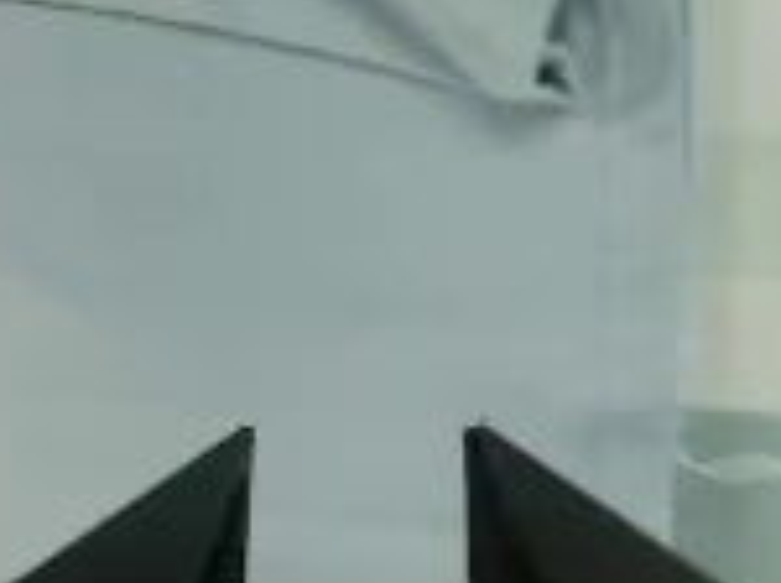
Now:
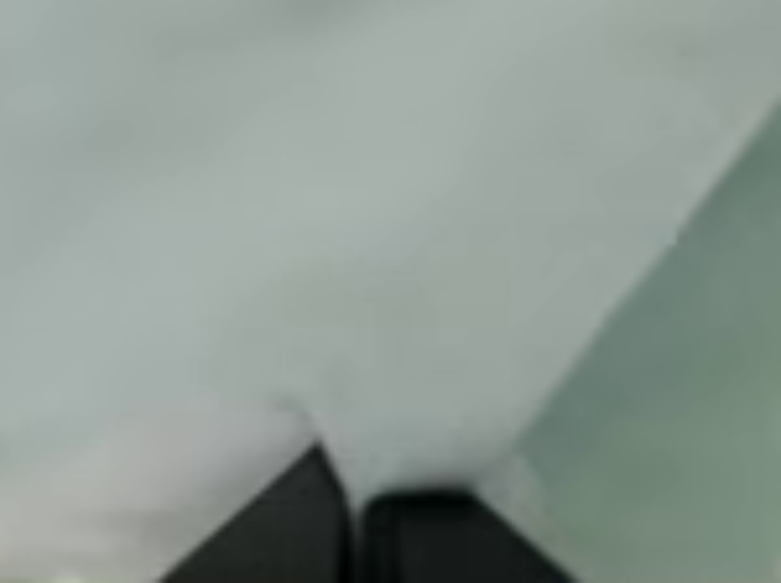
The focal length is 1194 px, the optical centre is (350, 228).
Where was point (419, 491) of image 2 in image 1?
on the gripper
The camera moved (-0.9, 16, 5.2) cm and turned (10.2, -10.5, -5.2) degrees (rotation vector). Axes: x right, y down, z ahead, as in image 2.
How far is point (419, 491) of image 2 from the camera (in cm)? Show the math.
Match in image 1: it moves with the camera, so can't triangulate
Estimated depth ~ 16.4 cm
